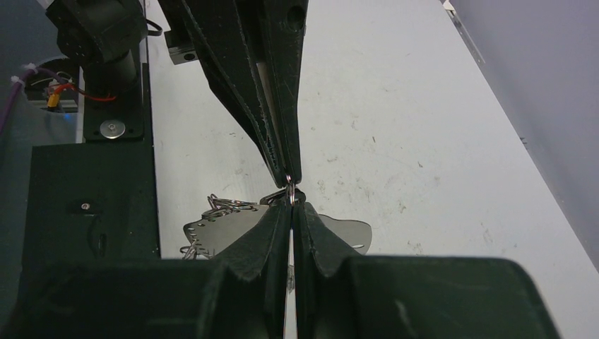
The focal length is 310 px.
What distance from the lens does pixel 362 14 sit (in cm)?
67.8

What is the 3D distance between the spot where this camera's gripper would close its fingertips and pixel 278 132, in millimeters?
36

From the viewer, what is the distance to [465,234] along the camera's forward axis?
0.494 m

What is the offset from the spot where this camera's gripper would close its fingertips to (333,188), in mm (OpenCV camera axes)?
(57, 12, 313)

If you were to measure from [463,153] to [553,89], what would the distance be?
251 mm

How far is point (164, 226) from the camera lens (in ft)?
1.227

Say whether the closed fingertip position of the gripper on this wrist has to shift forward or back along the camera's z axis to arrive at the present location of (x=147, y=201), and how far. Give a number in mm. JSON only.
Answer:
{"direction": "forward", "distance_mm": 230}

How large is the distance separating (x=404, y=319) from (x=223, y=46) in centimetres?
11.8

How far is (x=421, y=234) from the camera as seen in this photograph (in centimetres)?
47.0

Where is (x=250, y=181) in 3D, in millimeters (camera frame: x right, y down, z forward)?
(-66, 18, 431)

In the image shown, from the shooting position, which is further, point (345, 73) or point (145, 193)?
point (345, 73)

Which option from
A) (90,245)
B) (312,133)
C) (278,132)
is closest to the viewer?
(278,132)

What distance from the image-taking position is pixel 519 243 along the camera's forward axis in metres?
0.518

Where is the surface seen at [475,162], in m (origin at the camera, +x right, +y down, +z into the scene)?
(0.335, -0.012, 0.572)

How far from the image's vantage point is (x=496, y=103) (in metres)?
0.672

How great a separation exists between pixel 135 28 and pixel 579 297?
0.767m

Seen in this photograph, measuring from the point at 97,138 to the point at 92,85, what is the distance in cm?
7.6

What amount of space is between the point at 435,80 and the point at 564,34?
244 mm

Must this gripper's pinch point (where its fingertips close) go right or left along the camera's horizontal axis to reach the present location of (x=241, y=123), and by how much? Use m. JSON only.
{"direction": "left", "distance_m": 0.029}

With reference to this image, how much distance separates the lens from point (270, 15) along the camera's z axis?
11.9 centimetres

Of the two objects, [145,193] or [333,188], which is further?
[333,188]

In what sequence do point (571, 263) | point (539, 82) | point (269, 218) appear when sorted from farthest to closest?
point (539, 82) > point (571, 263) > point (269, 218)

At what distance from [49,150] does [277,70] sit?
0.382 metres

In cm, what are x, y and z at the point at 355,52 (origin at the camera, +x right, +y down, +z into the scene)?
(11.7, -23.4, 61.5)

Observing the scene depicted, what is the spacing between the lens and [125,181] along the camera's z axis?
0.382 meters

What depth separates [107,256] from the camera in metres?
0.341

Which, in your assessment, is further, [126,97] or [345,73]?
[345,73]
